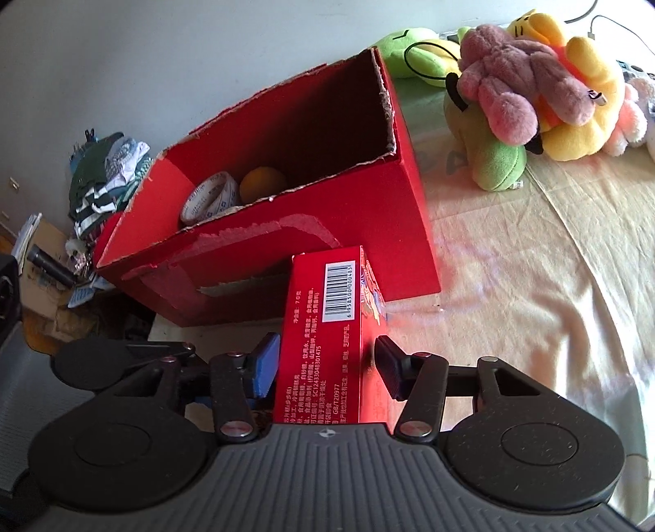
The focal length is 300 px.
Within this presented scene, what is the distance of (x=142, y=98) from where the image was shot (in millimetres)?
658

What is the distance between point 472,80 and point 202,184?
0.344m

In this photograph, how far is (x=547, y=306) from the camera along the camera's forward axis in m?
0.177

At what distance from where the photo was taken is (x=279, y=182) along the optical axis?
330 mm

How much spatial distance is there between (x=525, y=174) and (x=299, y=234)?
0.743ft

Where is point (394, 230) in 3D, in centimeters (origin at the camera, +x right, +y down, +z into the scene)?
(3.6, -2.0, 17.0)

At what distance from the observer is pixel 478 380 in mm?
76

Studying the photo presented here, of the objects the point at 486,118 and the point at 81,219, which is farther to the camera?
the point at 81,219

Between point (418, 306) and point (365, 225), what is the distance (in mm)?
91

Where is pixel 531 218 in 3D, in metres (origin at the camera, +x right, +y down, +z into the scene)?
(0.172, -0.041, 0.218)

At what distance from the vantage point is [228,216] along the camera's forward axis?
0.540ft

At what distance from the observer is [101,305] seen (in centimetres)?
101.2

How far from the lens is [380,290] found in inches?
8.76

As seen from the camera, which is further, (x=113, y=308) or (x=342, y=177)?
(x=113, y=308)

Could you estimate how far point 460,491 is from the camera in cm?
3.8

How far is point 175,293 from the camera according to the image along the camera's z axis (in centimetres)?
25.0

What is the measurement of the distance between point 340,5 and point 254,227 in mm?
601

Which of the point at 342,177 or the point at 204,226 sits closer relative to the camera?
the point at 342,177

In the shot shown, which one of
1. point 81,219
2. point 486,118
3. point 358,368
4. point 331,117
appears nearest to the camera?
point 358,368

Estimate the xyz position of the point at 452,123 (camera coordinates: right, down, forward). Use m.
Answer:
(0.121, -0.141, 0.261)

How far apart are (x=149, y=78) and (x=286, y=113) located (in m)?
0.646

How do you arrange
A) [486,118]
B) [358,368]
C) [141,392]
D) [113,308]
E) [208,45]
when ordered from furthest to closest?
[113,308] → [208,45] → [486,118] → [358,368] → [141,392]

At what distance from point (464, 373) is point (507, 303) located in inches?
5.52
